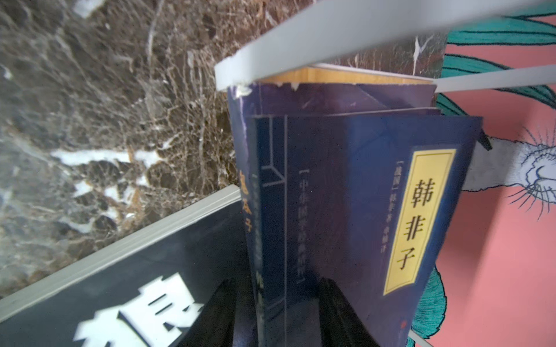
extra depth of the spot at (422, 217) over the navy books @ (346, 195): 1 inch
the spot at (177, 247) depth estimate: 4 inches
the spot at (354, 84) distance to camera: 4 inches
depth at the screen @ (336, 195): no screen visible
